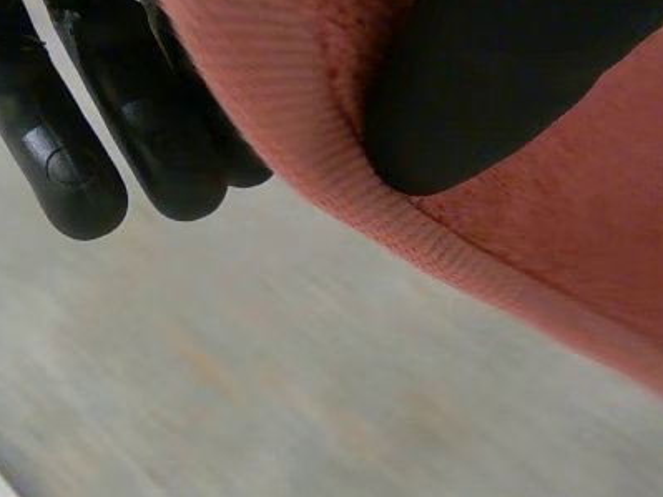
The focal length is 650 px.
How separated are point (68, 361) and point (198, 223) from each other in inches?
7.69

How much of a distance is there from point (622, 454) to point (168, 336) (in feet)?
1.296

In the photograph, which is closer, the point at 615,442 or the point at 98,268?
the point at 615,442

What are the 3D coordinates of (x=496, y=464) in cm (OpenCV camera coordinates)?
(12.9, 17.1, 53.8)

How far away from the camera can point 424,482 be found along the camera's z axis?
54.8 centimetres

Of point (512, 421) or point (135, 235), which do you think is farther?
point (135, 235)

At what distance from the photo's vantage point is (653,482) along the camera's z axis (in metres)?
0.513

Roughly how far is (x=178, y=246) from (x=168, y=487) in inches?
8.92

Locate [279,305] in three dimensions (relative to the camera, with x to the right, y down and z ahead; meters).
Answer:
(-0.048, 0.052, 0.602)

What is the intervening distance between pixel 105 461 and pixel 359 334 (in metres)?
0.277

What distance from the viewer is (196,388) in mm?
607

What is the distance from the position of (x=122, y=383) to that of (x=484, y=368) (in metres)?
0.338

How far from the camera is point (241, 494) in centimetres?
57.9

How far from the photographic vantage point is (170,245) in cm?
63.9

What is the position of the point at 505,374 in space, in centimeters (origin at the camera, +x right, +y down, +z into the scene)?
(14.0, 10.2, 54.9)

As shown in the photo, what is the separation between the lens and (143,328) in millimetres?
630

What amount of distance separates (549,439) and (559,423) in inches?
0.60

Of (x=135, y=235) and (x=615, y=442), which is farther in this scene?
(x=135, y=235)

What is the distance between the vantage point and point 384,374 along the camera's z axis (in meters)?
0.570

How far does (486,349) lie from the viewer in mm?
556

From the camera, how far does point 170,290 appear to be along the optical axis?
0.631m
